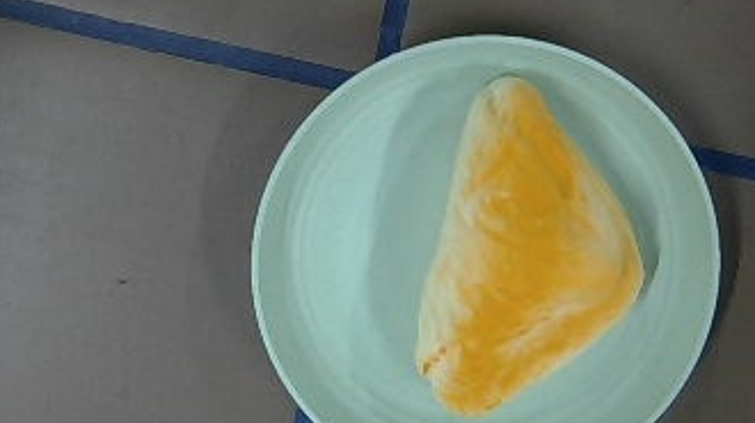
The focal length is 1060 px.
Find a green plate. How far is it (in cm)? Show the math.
Location: (351, 204)
Edge pixels: (252, 265), (717, 265)
Span in the image = 717 - 252 = 465 px
Real span ≈ 20.1 cm
Depth = focal length · real span / span in the image = 1060 · 20.1 / 465 = 45.8 cm
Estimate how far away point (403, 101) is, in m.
0.458
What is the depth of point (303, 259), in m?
0.463
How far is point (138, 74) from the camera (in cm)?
46.6
